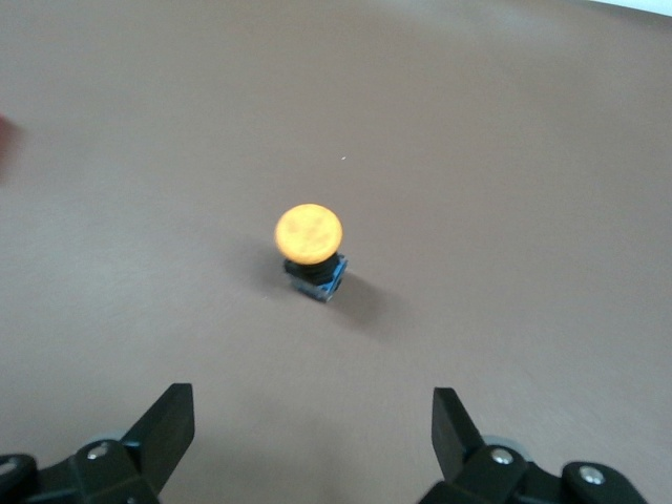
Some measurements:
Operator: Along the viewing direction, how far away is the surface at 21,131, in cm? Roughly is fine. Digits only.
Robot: 36
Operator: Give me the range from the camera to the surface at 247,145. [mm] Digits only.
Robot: 351
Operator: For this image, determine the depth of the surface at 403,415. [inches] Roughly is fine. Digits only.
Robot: 10
